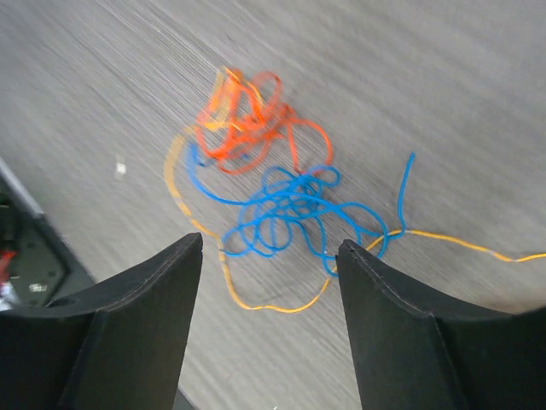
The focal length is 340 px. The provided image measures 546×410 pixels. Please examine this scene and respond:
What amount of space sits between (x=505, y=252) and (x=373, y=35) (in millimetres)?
161

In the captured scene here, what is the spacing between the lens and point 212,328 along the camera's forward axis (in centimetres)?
26.9

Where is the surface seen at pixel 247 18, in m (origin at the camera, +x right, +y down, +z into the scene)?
(-0.020, -0.144, 0.256)

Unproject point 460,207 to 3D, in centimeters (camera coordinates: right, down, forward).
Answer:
(11.5, 0.2, 20.6)

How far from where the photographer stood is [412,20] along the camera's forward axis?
0.21 metres

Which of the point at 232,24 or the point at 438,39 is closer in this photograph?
the point at 438,39

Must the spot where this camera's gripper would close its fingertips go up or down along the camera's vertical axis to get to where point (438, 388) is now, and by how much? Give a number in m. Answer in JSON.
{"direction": "down", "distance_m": 0.018}

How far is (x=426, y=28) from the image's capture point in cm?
21.2

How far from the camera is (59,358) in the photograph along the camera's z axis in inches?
2.17

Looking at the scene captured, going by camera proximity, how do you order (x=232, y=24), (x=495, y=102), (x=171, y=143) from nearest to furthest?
(x=495, y=102) < (x=232, y=24) < (x=171, y=143)

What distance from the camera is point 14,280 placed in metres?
0.34

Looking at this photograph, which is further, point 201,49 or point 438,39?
point 201,49

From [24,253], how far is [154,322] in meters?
0.33

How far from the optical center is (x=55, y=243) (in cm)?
32.9

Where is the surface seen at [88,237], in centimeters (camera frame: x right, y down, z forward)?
(-17.7, 3.1, 31.6)

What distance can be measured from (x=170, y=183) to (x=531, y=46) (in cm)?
26.5

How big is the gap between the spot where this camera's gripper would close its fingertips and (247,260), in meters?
0.11

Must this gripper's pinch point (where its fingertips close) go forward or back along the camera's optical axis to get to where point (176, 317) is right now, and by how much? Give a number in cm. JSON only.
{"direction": "back", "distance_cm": 3.5}

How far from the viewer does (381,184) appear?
0.22 m

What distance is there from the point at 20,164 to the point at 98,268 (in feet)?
0.49

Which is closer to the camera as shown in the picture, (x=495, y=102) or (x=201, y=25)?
(x=495, y=102)

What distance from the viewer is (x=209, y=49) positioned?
10.56 inches

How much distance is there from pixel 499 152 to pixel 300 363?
0.631 ft

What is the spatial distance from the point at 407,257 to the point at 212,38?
0.727 ft

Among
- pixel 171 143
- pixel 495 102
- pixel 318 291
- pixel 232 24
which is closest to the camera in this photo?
pixel 495 102

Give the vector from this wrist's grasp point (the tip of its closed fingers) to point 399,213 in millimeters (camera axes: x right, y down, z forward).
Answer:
(85, -12, 68)

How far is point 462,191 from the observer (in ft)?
0.67
